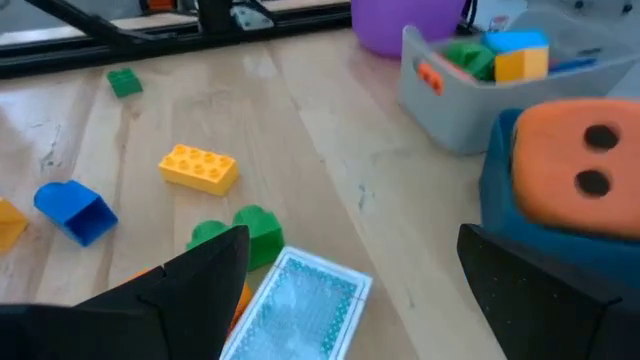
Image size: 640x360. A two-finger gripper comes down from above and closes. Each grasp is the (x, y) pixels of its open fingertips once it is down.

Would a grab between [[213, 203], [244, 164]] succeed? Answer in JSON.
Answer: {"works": true}

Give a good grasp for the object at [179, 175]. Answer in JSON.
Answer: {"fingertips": [[156, 172], [246, 180]]}

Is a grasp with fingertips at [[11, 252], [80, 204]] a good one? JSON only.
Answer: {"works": false, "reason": "finger_hits_object"}

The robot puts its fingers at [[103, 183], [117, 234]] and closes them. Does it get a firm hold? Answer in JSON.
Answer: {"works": false, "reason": "slips"}

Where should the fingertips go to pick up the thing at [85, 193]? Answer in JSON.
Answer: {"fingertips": [[45, 239], [107, 194]]}

